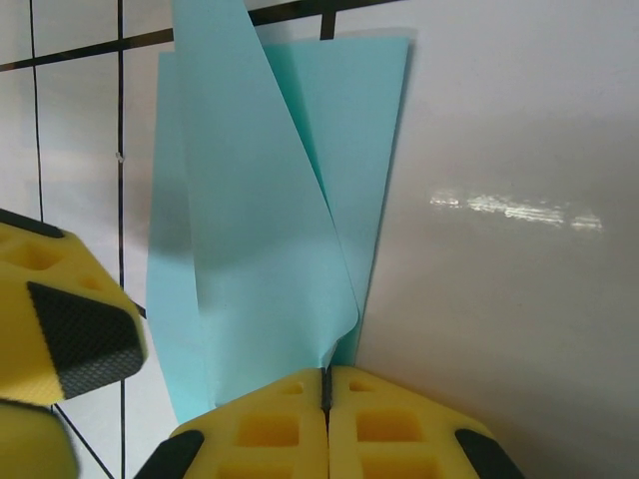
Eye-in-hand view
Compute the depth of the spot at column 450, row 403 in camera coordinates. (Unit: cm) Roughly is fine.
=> 8 cm
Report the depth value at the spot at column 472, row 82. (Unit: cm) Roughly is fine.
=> 7 cm
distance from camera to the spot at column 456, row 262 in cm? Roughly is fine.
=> 7 cm
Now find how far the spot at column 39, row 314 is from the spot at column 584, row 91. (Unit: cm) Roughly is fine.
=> 10 cm
